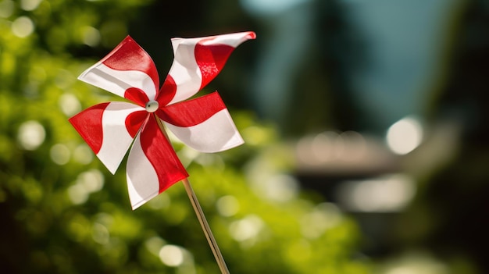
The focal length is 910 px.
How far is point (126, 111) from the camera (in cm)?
94.5
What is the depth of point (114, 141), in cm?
94.1
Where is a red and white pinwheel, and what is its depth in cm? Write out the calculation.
Location: (155, 109)
Endpoints: (105, 165), (249, 31)
Size in pixels = √((249 - 105)² + (165 - 31)²) = 197 px
Actual size ≈ 20.5 cm
Distance = focal length · actual size / size in pixels = 910 · 20.5 / 197 = 94.7 cm
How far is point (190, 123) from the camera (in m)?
0.96
